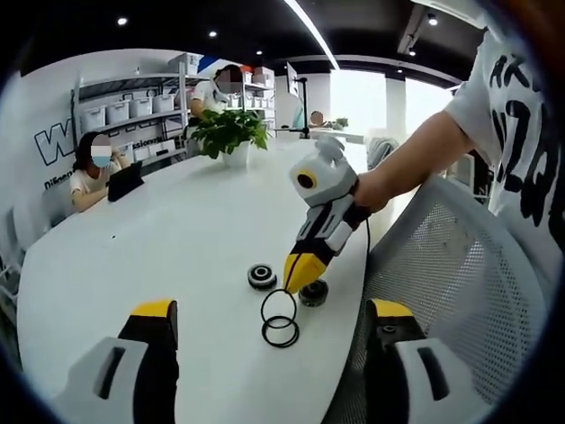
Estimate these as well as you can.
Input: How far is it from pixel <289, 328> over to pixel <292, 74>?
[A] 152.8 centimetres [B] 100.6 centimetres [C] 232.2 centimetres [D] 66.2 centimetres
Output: [C] 232.2 centimetres
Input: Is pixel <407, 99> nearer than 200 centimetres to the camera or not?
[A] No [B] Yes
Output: [A] No
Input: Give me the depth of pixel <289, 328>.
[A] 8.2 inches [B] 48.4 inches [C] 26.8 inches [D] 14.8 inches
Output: [A] 8.2 inches
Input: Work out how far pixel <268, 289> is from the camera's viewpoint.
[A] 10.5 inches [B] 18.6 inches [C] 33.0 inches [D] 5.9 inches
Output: [A] 10.5 inches
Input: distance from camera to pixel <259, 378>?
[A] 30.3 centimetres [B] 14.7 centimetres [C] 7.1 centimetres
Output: [B] 14.7 centimetres
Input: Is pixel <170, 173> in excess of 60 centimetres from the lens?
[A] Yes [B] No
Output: [A] Yes
